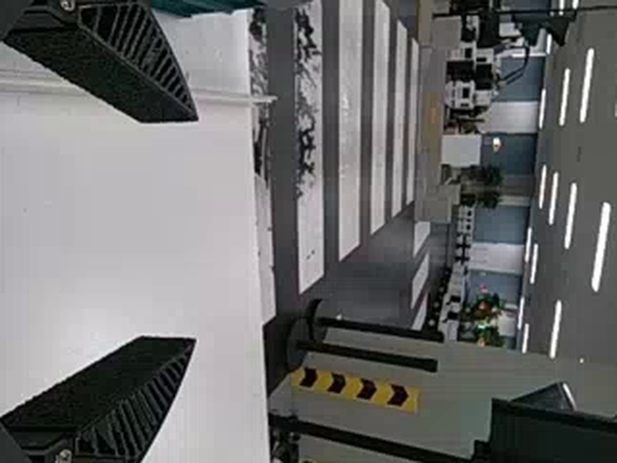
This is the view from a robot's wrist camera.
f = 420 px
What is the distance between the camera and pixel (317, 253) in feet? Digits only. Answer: 9.5
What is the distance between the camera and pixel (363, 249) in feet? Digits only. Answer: 13.0
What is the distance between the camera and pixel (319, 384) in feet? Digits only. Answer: 8.5
